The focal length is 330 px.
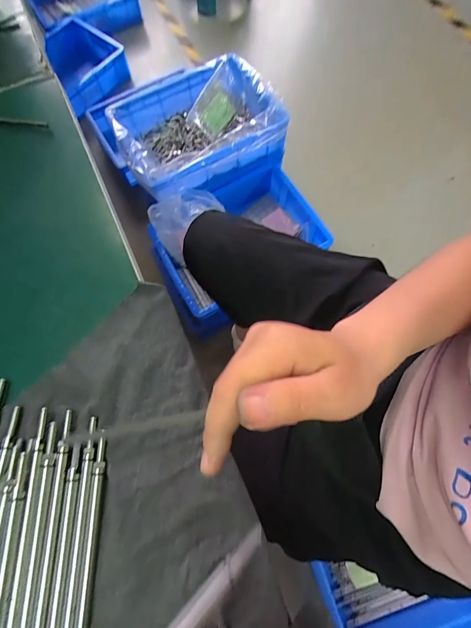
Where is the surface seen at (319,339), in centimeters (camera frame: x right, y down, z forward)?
(4.6, 1.4, 18.3)

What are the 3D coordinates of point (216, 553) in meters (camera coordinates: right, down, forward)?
(-0.012, 0.145, 0.203)

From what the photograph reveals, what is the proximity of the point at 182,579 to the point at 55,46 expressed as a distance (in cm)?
155.4

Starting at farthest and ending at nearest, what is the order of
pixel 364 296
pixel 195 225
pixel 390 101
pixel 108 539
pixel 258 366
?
pixel 390 101 → pixel 195 225 → pixel 364 296 → pixel 108 539 → pixel 258 366

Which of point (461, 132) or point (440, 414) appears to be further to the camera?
point (461, 132)

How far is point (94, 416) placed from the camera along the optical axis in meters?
0.23

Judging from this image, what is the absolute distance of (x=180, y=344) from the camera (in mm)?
252

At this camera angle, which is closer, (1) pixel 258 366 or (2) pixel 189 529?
(1) pixel 258 366

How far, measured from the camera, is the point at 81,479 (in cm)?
21.6

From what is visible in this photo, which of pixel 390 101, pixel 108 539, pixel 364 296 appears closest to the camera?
pixel 108 539

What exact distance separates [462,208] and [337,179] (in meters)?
0.56

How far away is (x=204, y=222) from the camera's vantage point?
50.8 cm

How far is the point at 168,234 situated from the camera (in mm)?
803

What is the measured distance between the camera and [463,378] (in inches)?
10.60

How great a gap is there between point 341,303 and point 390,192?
1.17m

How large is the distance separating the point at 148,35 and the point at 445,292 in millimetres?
1414

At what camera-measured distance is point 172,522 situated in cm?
21.0

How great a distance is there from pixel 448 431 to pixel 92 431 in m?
0.27

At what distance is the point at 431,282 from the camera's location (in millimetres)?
263

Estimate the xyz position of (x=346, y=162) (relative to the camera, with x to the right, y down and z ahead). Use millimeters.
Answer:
(399, -547, 1205)

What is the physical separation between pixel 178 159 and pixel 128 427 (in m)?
0.77

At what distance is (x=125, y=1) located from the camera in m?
1.10
